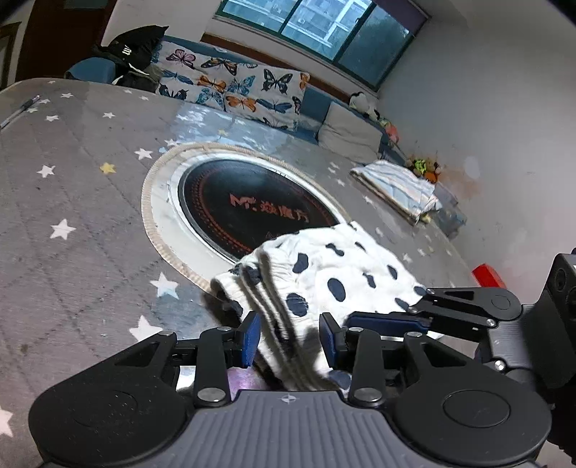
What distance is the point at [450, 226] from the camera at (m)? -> 1.780 meters
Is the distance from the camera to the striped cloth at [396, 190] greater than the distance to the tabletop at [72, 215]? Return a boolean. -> true
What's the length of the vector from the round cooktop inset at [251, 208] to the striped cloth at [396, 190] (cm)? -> 42.5 centimeters
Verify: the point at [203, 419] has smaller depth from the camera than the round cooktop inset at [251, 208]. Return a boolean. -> true
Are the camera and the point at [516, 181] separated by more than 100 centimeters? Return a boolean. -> true
